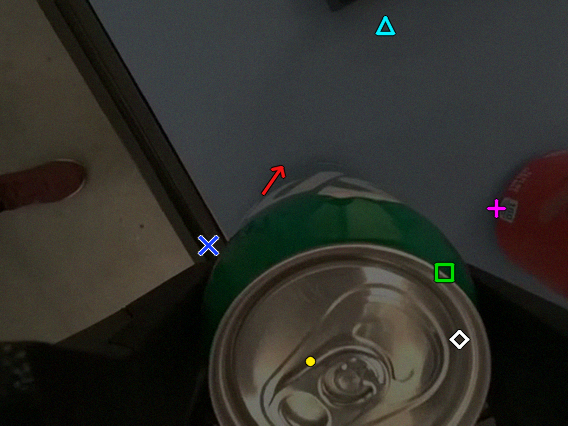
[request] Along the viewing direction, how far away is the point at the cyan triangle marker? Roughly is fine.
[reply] 17 cm
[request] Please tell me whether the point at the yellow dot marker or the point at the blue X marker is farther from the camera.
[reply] The point at the blue X marker
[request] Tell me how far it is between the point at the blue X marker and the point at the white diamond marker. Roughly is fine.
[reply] 14 cm
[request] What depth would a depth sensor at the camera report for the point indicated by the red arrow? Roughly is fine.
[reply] 18 cm
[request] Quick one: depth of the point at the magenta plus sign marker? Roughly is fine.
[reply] 18 cm
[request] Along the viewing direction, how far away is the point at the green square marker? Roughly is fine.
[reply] 7 cm
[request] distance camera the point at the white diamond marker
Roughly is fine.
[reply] 7 cm
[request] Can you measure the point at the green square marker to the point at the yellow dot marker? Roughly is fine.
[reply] 3 cm
